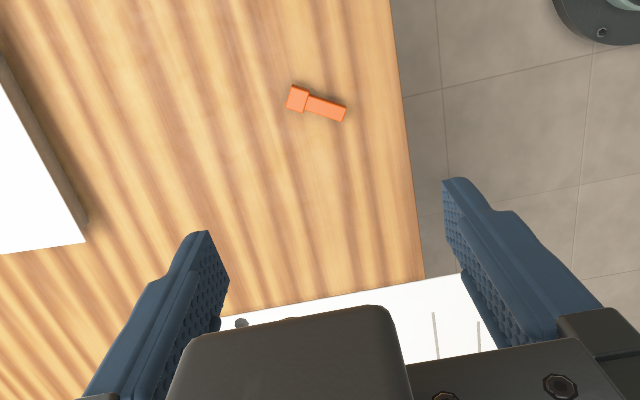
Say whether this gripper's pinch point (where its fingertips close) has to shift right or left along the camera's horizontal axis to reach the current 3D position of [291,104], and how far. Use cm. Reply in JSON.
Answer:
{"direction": "left", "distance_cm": 3.6}

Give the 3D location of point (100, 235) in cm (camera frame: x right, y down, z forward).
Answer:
(-30.6, 4.9, 52.8)

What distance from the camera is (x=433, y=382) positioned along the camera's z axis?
6.5cm

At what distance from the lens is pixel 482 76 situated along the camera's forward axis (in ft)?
3.81

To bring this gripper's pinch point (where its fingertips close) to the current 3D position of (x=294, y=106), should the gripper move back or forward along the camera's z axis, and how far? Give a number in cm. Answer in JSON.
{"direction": "forward", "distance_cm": 27.3}

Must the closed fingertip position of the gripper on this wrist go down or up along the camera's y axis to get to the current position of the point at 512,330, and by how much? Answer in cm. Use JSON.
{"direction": "down", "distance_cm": 2.1}

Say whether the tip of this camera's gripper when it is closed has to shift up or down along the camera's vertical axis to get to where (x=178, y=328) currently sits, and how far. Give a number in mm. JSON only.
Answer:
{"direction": "down", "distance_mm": 24}

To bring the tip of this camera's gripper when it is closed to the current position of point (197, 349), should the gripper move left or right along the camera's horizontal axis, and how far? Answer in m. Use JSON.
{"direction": "left", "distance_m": 0.021}

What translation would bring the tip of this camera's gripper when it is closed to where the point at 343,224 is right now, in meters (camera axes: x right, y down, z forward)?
(0.029, 0.020, 0.366)

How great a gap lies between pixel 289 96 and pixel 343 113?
0.212 ft

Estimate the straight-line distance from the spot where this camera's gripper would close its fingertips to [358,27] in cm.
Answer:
32.2

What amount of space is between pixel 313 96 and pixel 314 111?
0.02 metres

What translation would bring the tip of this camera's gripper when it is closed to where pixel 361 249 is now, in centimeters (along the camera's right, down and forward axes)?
(5.6, 5.7, 38.6)

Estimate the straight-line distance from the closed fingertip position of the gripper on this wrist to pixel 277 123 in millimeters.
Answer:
321

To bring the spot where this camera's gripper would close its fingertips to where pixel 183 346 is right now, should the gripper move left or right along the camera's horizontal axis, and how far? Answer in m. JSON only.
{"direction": "left", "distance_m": 0.046}

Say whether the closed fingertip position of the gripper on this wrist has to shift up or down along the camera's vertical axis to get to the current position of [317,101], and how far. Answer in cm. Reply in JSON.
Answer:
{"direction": "up", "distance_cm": 12.6}

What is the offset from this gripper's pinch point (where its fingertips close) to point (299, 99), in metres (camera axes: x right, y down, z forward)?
(-0.027, -0.127, 0.269)

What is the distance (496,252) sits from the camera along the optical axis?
10.4 centimetres

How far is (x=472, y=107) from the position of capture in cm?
120.5

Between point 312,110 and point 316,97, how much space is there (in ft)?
0.05
